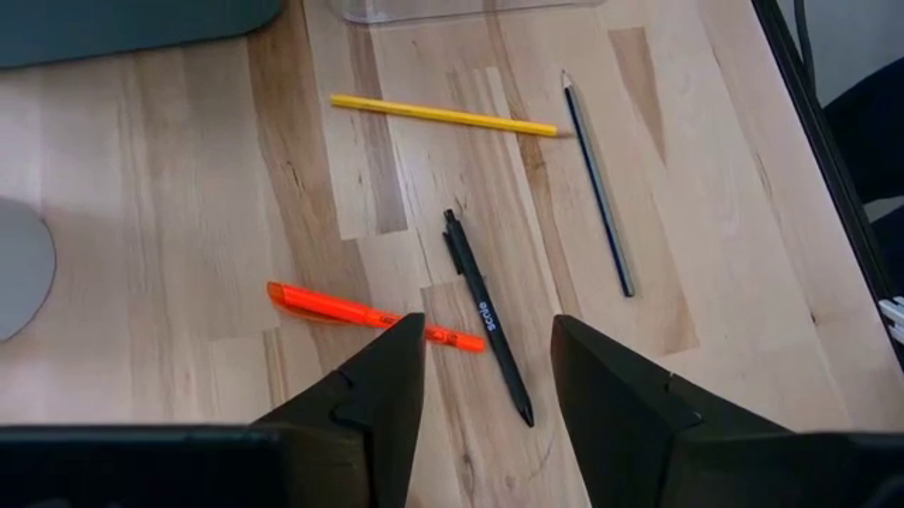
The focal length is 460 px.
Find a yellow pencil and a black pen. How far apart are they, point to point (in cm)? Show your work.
Yellow pencil: at (445, 116), depth: about 32.2 cm
Black pen: at (488, 318), depth: about 29.0 cm
Difference across the image: about 14.0 cm
Depth difference = 32.2 - 29.0 = 3.2 cm
Distance = sqrt(difference across the image^2 + depth difference^2) = sqrt(14.0^2 + 3.2^2) = 14.4 cm
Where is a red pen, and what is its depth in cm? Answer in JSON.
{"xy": [360, 311], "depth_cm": 28.5}
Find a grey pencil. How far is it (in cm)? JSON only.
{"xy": [601, 191], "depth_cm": 32.4}
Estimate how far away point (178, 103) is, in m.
0.308
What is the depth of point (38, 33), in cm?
27.3
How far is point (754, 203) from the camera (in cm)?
33.8
